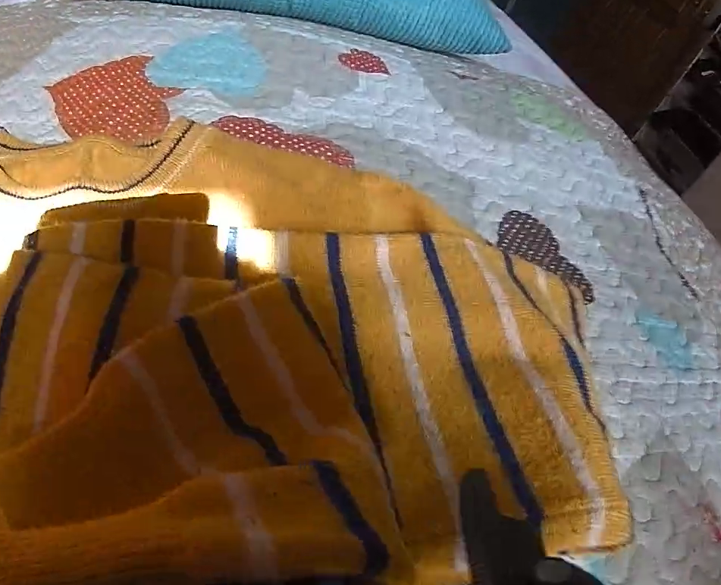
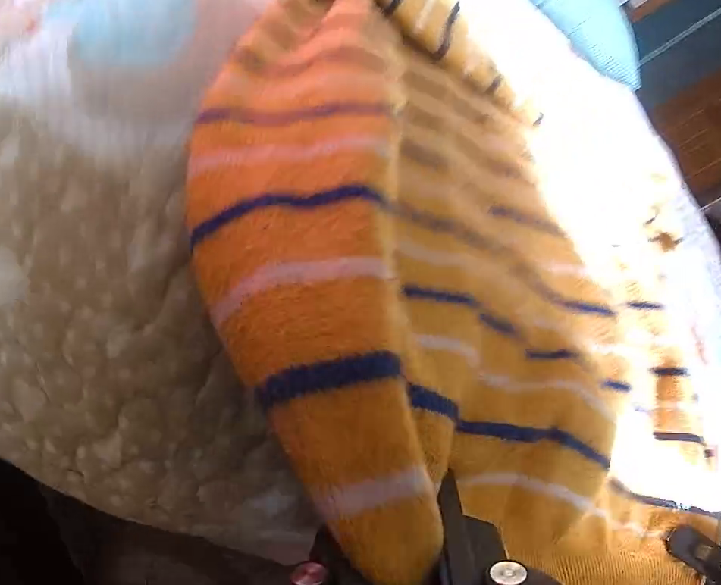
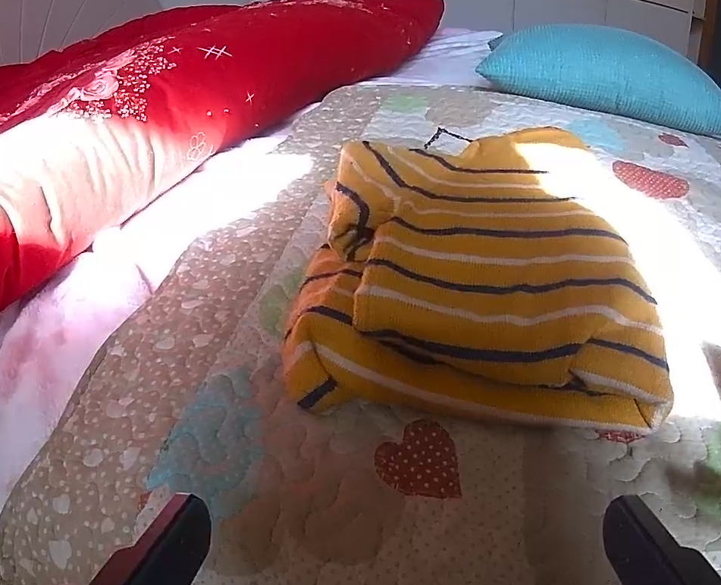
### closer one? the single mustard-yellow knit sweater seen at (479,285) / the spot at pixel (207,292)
The single mustard-yellow knit sweater seen at (479,285).

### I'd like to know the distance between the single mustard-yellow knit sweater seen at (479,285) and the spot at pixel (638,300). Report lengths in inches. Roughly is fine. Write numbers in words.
Three inches.

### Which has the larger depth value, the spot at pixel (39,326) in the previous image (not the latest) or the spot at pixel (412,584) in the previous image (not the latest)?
The spot at pixel (39,326) in the previous image (not the latest).

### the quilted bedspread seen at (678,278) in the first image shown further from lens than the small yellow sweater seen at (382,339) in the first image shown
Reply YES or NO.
YES.

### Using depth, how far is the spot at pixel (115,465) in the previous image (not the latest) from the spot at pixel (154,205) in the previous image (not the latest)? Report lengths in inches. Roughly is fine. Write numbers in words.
Three inches.

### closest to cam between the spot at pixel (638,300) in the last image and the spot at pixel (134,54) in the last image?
The spot at pixel (638,300) in the last image.

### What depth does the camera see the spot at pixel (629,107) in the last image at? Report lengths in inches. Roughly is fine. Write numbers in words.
Twenty-three inches.

